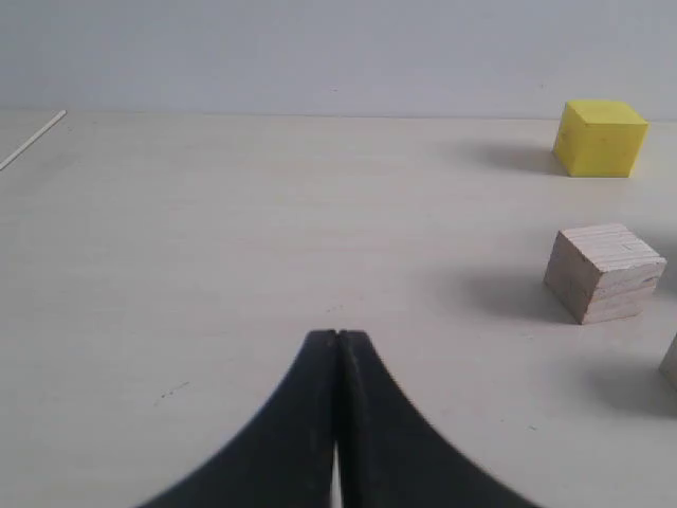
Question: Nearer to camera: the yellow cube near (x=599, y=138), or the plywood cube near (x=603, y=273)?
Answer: plywood cube

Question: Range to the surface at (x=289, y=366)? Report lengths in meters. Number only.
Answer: 0.337

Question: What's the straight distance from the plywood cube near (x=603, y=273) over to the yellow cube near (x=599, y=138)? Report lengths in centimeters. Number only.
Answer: 22.3

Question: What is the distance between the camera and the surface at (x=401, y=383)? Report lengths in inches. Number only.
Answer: 12.9

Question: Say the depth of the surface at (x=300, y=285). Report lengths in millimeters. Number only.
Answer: 402

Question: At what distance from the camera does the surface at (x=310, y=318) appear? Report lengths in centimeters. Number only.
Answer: 37.3

